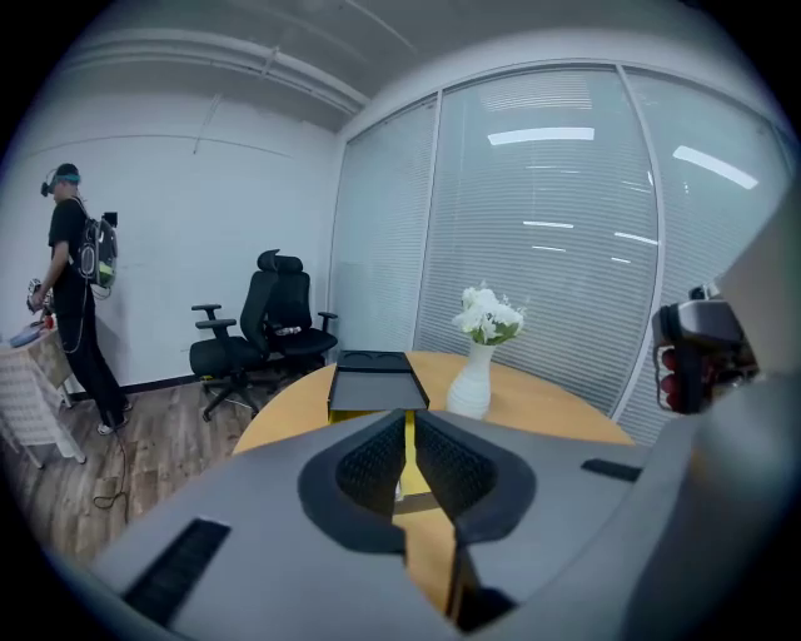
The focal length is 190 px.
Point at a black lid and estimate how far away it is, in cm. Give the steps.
Position in the image: (373, 386)
Edges: (332, 381), (418, 381)
Size in pixels = 418 - 332 = 86 px
Physical size ≈ 21.0 cm
Depth = focal length × physical size / size in pixels = 190 × 21.0 / 86 = 46.4 cm
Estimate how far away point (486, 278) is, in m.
0.832
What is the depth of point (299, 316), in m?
1.701
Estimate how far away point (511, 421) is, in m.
0.431
